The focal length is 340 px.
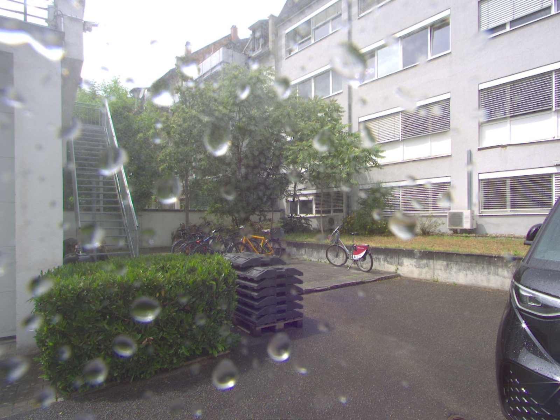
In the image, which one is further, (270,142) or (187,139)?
(270,142)

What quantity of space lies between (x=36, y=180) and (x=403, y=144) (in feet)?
44.2

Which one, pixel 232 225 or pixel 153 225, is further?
pixel 232 225

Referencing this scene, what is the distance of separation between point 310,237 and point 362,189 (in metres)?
4.78

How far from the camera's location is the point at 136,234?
799 centimetres

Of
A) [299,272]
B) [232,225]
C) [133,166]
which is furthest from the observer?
[232,225]

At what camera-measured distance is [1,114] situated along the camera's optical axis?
4.89 metres

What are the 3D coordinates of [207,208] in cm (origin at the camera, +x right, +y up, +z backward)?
(-310, 6, -1465)

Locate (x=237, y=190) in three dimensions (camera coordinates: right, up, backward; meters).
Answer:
(-1.83, 0.79, -14.87)

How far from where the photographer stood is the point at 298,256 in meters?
11.4

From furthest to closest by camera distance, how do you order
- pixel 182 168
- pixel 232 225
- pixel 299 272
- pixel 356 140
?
pixel 232 225 → pixel 356 140 → pixel 182 168 → pixel 299 272

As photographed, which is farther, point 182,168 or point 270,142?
point 270,142

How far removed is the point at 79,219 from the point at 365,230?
32.0ft

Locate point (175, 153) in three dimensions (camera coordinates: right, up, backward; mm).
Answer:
(-3437, 1793, -11411)

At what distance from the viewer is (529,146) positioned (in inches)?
439

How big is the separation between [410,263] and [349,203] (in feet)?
27.1

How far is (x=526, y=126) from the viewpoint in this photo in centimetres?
1136

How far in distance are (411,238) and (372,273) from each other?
359 cm

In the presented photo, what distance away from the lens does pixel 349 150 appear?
12532 millimetres

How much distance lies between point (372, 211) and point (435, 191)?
2.54 meters

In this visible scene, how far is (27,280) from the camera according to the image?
4377mm

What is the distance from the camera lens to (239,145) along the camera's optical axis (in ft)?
50.8

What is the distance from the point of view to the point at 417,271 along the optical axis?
8.25m
